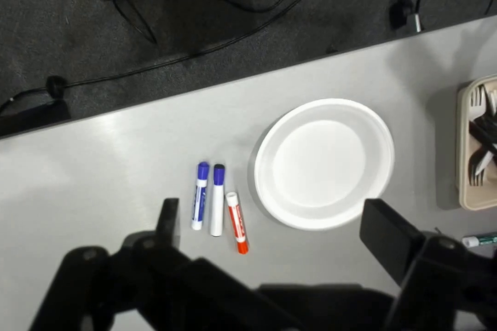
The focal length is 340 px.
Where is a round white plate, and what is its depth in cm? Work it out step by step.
Position in the image: (324, 164)
Edge pixels: (268, 212), (377, 114)
Apparent size = sqrt((377 - 268)^2 + (212 - 114)^2) = 147 px
True size: about 22.4 cm
Distance from the camera = focal length * true size / apparent size = 340 * 22.4 / 147 = 51.8 cm
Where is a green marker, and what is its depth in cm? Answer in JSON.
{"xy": [481, 240], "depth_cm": 61.0}
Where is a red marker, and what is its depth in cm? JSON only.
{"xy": [237, 223], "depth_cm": 57.6}
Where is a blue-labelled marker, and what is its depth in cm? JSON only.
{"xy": [199, 197], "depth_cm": 56.1}
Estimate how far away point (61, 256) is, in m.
0.604
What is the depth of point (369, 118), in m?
0.516
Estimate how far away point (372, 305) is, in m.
0.089
